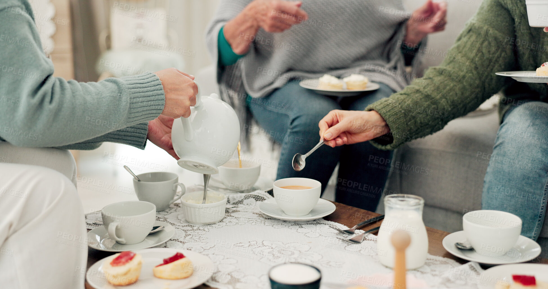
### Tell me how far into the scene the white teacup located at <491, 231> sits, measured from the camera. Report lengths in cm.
92.1

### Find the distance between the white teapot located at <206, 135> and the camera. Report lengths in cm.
105.8

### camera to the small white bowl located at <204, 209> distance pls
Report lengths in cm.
109.1

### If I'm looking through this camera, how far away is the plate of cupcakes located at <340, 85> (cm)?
155.7

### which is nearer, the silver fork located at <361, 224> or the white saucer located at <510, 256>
white saucer

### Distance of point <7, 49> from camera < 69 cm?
No.

